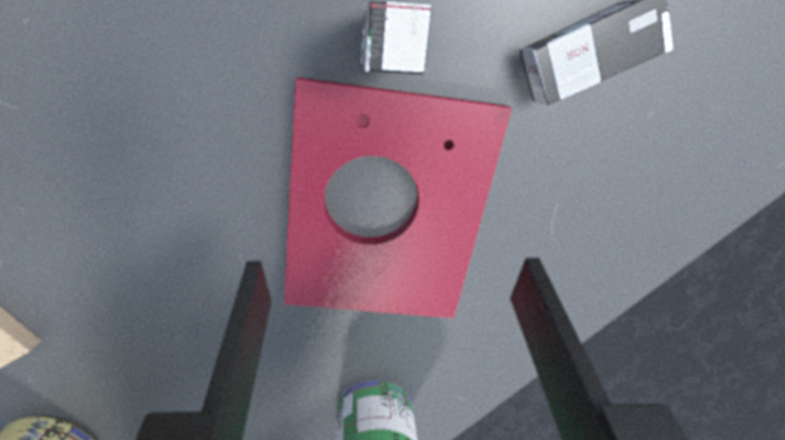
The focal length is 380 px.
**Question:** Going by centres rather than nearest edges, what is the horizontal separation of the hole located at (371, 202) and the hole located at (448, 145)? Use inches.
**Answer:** 2

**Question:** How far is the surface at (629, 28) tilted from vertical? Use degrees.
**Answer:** 90

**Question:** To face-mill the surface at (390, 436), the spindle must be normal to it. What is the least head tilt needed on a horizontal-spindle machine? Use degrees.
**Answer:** 0

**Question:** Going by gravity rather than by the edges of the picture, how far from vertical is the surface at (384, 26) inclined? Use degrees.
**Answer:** 90

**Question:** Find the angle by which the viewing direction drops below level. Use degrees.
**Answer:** 65

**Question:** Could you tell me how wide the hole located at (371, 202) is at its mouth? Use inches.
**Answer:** 2

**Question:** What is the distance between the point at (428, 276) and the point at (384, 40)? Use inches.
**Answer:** 5

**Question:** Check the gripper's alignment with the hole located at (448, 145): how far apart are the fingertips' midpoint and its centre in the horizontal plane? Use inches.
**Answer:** 2

